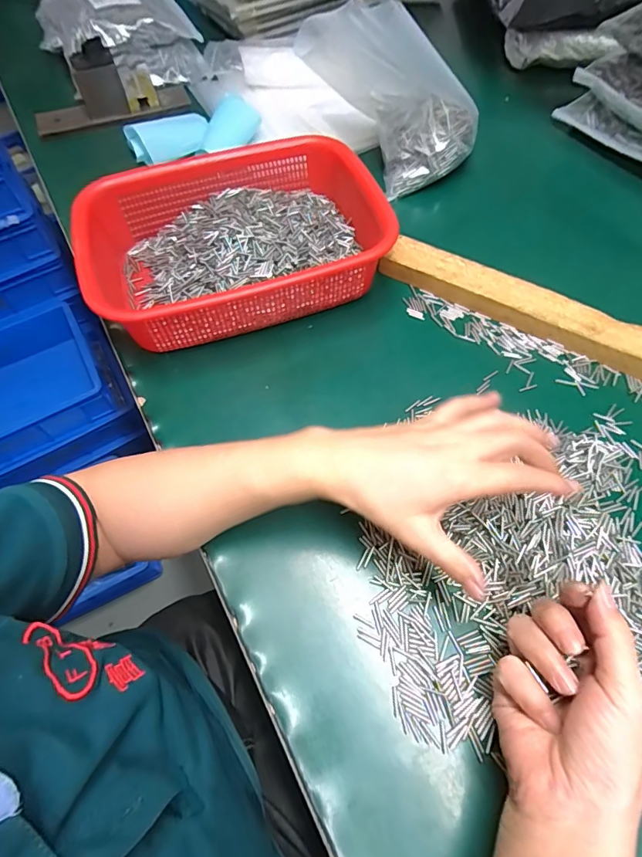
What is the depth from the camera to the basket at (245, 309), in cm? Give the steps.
Edges: (78, 279), (389, 202)
Real size parallel to the image plane: about 33.1 cm
Apparent size = sqrt((389 - 78)^2 + (279 - 202)^2) = 320 px
Focal length: about 450 px
Distance = focal length * real size / apparent size = 450 * 33.1 / 320 = 46.5 cm
